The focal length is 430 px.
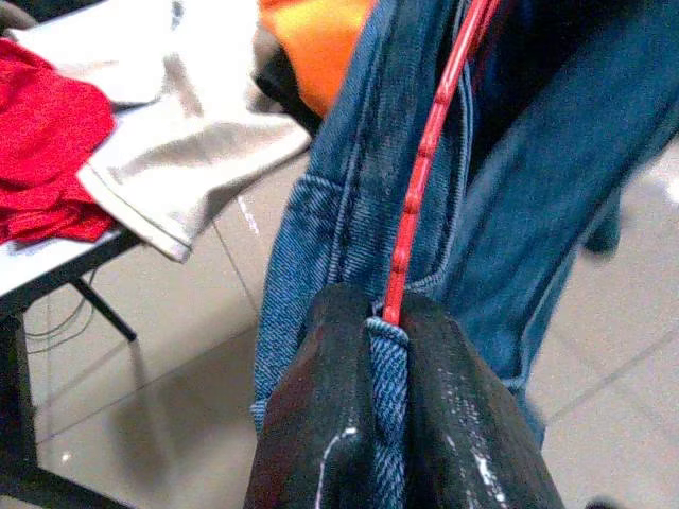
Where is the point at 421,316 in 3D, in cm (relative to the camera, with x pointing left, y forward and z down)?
(-1.4, 7.7, 1.1)

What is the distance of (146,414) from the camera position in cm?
93.8

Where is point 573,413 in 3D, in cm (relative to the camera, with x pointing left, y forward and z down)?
(-44.0, 81.5, 29.6)

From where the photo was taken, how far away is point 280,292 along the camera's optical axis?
126mm

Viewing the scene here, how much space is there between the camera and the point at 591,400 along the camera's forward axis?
825 mm

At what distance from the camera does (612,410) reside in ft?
2.651

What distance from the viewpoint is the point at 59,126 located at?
35.7cm

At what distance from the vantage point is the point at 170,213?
0.278 meters

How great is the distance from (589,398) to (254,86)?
2.766 ft

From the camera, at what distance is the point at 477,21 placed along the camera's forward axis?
3.76 inches

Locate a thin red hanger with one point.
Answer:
[424, 158]

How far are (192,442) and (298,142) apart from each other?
783 millimetres

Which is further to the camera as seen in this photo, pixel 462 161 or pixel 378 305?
pixel 462 161

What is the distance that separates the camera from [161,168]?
1.002ft

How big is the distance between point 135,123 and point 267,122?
0.168m

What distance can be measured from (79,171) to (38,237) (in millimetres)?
58

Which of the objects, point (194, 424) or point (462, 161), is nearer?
point (462, 161)
